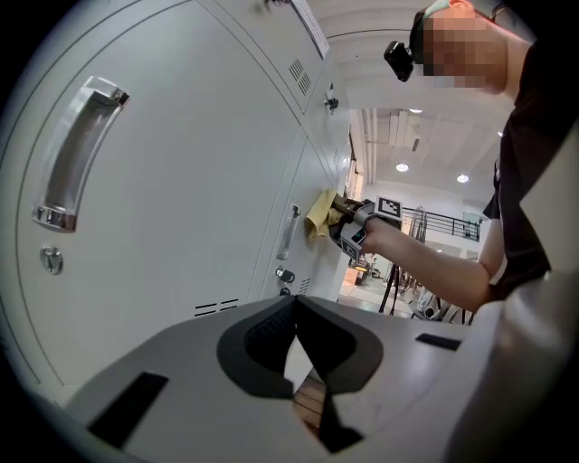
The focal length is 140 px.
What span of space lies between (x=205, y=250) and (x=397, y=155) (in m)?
5.84

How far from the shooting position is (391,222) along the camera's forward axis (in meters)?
0.26

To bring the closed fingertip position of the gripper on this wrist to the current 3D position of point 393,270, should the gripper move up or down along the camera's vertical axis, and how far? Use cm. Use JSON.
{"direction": "down", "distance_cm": 29.9}

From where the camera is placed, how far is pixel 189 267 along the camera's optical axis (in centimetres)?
11.9

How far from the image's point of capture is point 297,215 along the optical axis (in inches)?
11.12

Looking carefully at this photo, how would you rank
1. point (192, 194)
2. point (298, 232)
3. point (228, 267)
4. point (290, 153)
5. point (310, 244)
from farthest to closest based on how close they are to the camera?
1. point (310, 244)
2. point (298, 232)
3. point (290, 153)
4. point (228, 267)
5. point (192, 194)

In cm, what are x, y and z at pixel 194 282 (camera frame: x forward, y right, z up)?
(12.6, -10.5, -5.6)

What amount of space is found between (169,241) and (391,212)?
1.198 ft

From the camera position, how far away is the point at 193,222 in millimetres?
116

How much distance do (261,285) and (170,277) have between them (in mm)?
150

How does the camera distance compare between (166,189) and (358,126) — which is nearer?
(166,189)

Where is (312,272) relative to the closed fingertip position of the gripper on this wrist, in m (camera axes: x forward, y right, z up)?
(0.335, 0.064, -0.087)

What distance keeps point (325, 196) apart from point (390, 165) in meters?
5.77

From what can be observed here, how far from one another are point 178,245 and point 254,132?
0.517 ft

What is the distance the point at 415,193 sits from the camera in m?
4.23

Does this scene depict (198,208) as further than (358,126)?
No

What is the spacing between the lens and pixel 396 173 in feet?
14.18

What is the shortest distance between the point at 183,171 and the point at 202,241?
0.234 ft

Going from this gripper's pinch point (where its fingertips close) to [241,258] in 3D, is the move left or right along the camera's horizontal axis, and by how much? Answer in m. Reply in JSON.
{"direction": "left", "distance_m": 0.076}

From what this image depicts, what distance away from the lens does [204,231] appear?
0.13m

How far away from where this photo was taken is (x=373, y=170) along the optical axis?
15.205ft

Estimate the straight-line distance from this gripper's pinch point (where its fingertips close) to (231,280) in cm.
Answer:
10.8

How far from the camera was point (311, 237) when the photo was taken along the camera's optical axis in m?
0.35

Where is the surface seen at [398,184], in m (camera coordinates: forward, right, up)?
(4.640, 4.423, 1.910)

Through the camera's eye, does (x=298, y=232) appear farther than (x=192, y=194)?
Yes

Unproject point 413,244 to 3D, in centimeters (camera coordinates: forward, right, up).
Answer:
(20.4, 22.8, -2.5)

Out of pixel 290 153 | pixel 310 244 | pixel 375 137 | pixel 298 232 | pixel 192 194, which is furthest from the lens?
pixel 375 137
